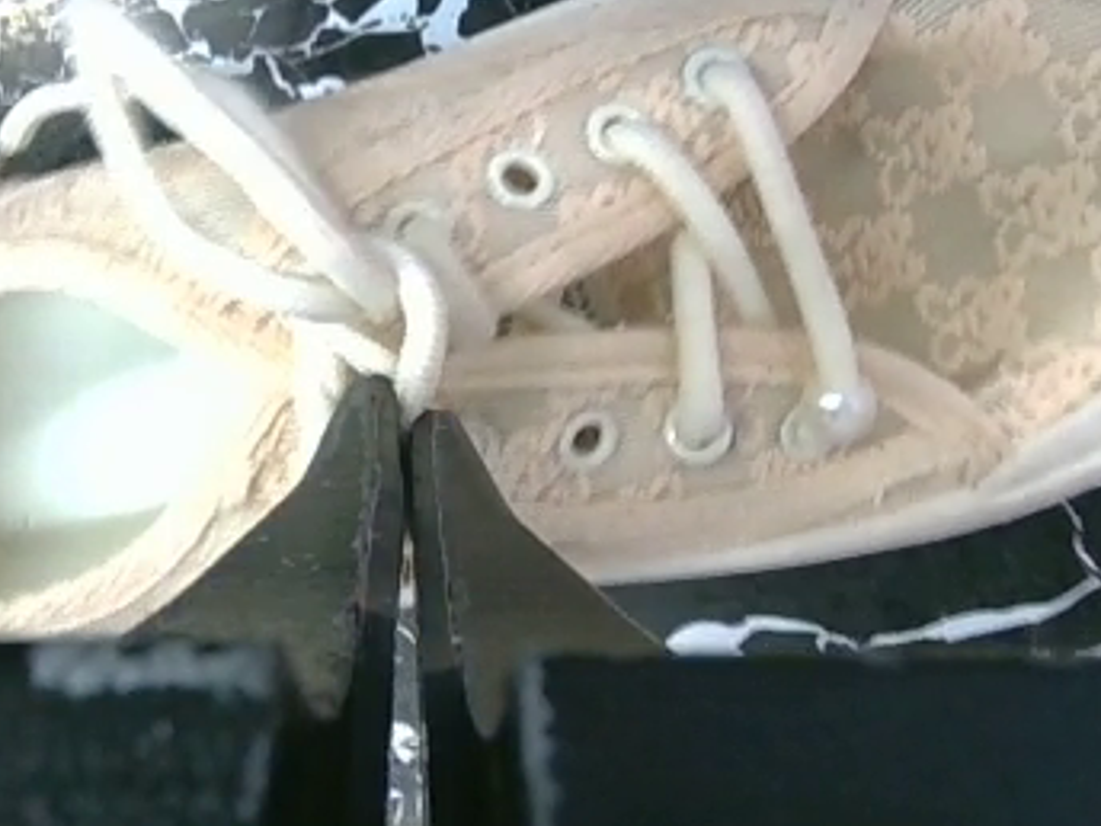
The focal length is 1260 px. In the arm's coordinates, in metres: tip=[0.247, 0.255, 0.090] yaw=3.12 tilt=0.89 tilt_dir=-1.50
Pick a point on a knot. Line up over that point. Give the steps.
Knot: at (424, 296)
Where the gripper would land: (465, 384)
Offset right in the image ≈ 0.002 m
Offset up in the image ≈ 0.017 m
Image right, in the arm's axes = (cos(yaw), sin(yaw)) = (cos(3.12), sin(3.12)) = (-1.000, 0.022)
Image up, in the arm's axes = (-sin(yaw), cos(yaw)) = (-0.022, -1.000)
Move = offset right × image right + offset up × image up = 0.002 × (-1.000, 0.022) + 0.017 × (-0.022, -1.000) = (-0.002, -0.017) m
Goal = tip + move = (0.247, 0.255) + (-0.002, -0.017) = (0.245, 0.238) m
Distance to move = √((-0.002)² + (-0.017)²) = 0.017 m
Lined up before the move (within 0.02 m)? 0.017 < 0.02, so yes
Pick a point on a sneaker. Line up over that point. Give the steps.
Sneaker: at (926, 260)
Where the gripper would land: (465, 384)
Offset right in the image ≈ 0.071 m
Offset up in the image ≈ 0.022 m
Image right, in the arm's axes = (cos(yaw), sin(yaw)) = (cos(3.12), sin(3.12)) = (-1.000, 0.022)
Image up, in the arm's axes = (-sin(yaw), cos(yaw)) = (-0.022, -1.000)
Move = offset right × image right + offset up × image up = 0.071 × (-1.000, 0.022) + 0.022 × (-0.022, -1.000) = (-0.071, -0.020) m
Goal = tip + move = (0.247, 0.255) + (-0.071, -0.020) = (0.176, 0.235) m
Distance to move = √((-0.071)² + (-0.020)²) = 0.074 m
Lined up before the move (within 0.02 m)? 0.074 ≥ 0.02, so no
